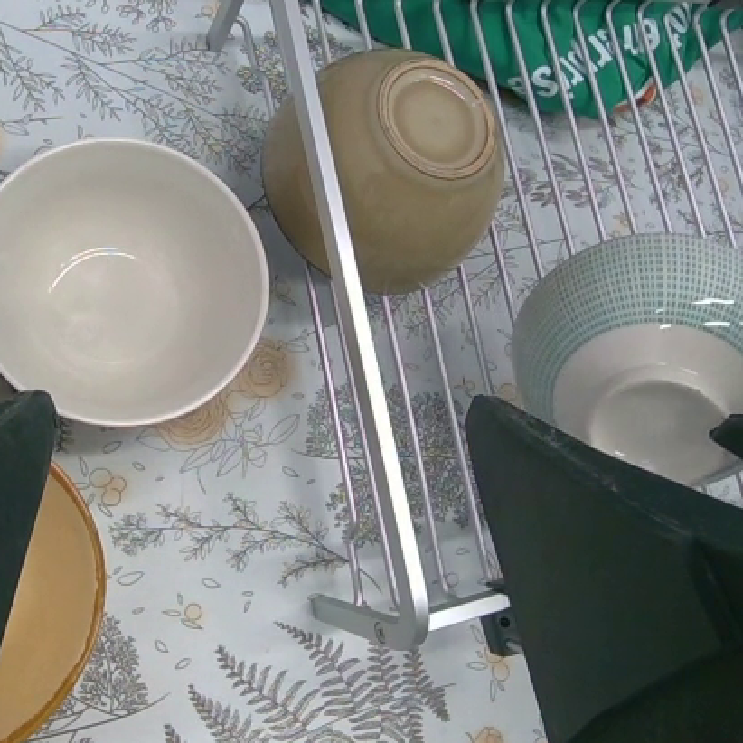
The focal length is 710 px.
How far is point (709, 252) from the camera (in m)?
0.261
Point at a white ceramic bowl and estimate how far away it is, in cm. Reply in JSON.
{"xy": [118, 272], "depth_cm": 32.5}
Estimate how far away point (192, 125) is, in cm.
36.6
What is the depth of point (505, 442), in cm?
12.8
